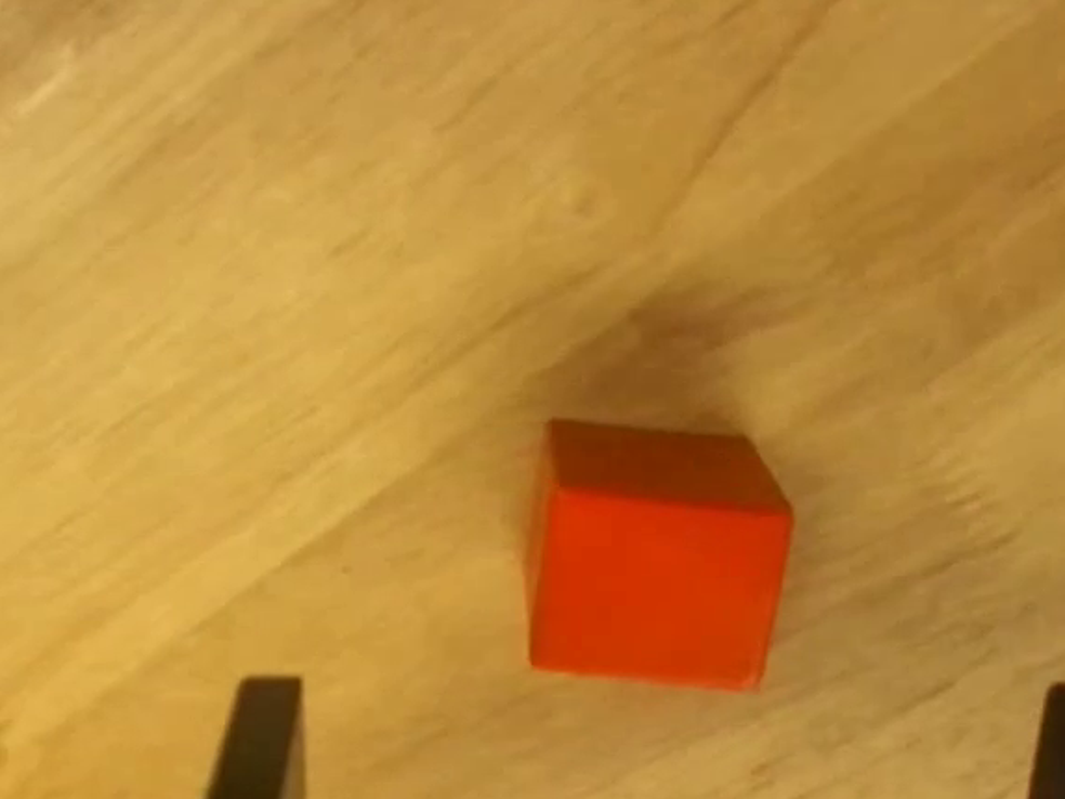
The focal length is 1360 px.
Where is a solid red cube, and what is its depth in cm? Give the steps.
Position in the image: (664, 511)
Endpoints: (532, 542), (785, 567)
Apparent size = sqrt((785 - 532)^2 + (567 - 542)^2) = 254 px
Actual size ≈ 3.5 cm
Distance = focal length * actual size / apparent size = 1360 * 3.5 / 254 = 18.7 cm
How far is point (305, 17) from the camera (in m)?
0.195
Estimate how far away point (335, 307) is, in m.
0.211
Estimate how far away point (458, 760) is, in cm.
24.0
